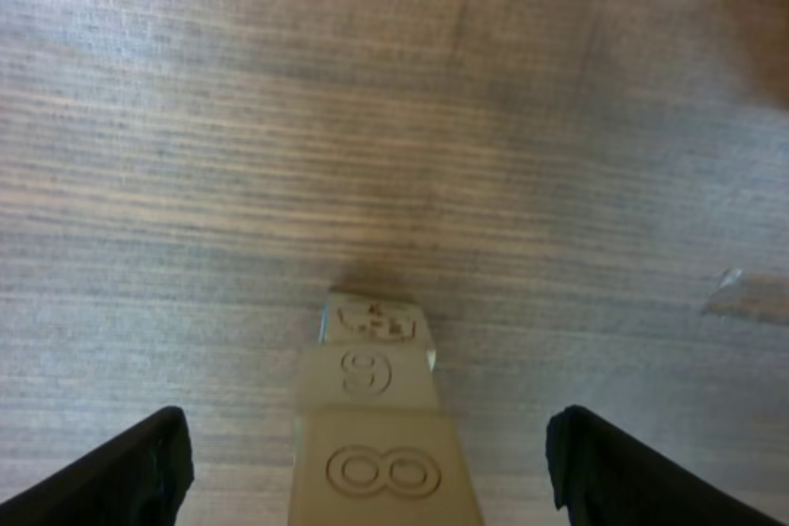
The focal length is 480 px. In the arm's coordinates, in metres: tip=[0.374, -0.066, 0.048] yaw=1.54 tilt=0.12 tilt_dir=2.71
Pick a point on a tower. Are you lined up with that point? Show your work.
Tower: pixel (363, 371)
Going straight down, the gripper lands at: (373, 432)
Offset right in the image ~ -0.002 m
Offset up in the image ~ 0.004 m
Image right, in the arm's axes = (cos(yaw), sin(yaw)) = (cos(1.54), sin(1.54)) = (0.031, 1.000)
Image up, in the arm's axes = (-sin(yaw), cos(yaw)) = (-1.000, 0.031)
Move = offset right * image right + offset up * image up = -0.002 * (0.031, 1.000) + 0.004 * (-1.000, 0.031) = (-0.004, -0.002) m
Goal = tip + move = (0.374, -0.066) + (-0.004, -0.002) = (0.370, -0.068) m
Distance to move = sqrt((-0.004)**2 + (-0.002)**2) = 0.004 m
Lined up (within 0.02 m)? 0.004 < 0.02, so yes
